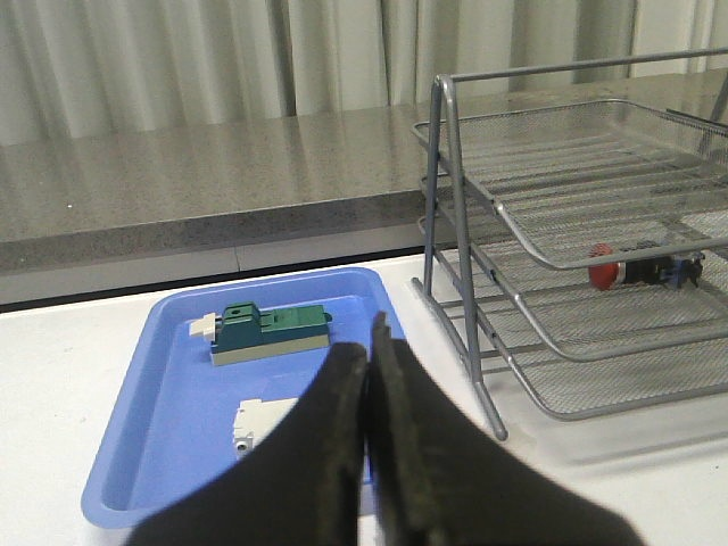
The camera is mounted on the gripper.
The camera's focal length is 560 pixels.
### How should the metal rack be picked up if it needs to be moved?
Take off any loose items first, then lift it by its sturdy frame rather than the thin mesh.

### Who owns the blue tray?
Can't tell from the photo

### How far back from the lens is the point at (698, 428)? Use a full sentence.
By my estimate, the point at (698, 428) is 44.0 centimetres from the camera.

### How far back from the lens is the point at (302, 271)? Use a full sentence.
The camera's distance to the point at (302, 271) comes out to 70.9 centimetres.

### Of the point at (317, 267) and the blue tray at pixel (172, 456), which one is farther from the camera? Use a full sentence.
Of the blue tray at pixel (172, 456) and the point at (317, 267), the camera is farther from the point at (317, 267).

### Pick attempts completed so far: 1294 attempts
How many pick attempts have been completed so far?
1294 attempts

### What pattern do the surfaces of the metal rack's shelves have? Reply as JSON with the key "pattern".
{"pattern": "wire mesh"}

